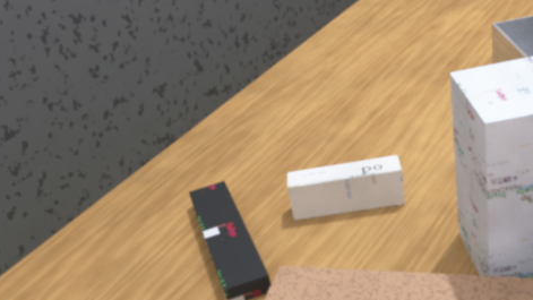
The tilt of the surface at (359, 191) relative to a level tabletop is 90°.
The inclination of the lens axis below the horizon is 27°.
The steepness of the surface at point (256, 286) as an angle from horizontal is 90°.
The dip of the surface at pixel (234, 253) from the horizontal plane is 0°.
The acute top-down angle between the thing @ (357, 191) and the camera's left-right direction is 2°.
